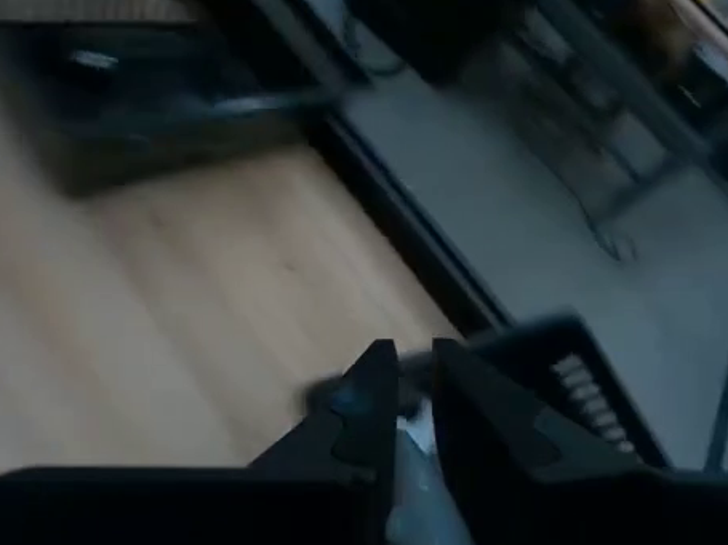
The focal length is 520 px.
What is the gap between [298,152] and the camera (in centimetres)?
28.2

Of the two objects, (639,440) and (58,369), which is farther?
(639,440)

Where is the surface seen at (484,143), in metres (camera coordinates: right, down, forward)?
(0.516, -0.558, 2.244)

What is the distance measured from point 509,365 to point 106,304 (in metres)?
0.17

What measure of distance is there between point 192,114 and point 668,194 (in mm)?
3639

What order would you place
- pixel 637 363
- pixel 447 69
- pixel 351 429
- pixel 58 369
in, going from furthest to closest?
pixel 447 69
pixel 637 363
pixel 58 369
pixel 351 429

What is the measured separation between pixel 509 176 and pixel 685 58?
2.709 ft

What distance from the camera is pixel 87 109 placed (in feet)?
0.72

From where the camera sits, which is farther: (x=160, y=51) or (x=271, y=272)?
(x=160, y=51)

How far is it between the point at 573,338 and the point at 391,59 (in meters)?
2.16

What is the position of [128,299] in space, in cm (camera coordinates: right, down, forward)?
(-8.5, 1.0, 18.7)

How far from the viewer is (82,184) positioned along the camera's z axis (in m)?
0.20

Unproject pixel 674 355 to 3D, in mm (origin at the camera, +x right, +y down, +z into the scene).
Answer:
(1291, 346, 2161)

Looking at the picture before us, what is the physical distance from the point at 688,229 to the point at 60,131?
355.4cm

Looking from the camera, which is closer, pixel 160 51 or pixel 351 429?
pixel 351 429

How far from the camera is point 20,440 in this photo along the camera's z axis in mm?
148

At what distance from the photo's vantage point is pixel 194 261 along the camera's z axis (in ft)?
0.69

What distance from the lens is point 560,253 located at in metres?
2.09

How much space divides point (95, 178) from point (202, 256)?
4.9 centimetres

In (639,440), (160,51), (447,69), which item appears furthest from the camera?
(447,69)

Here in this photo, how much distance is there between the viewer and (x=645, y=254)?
2.55m

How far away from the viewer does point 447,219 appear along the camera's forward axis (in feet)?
5.84

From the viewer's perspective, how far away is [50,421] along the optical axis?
154 millimetres
